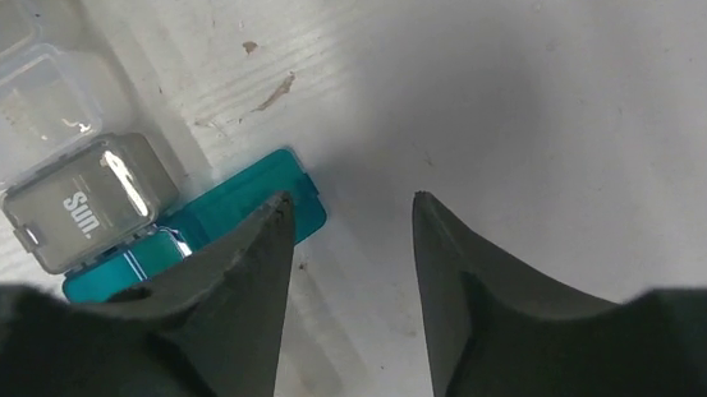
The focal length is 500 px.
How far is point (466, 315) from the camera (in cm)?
7.4
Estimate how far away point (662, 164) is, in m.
0.152
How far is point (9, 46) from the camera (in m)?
0.136
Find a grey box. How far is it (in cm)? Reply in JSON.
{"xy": [96, 197], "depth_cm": 13.9}
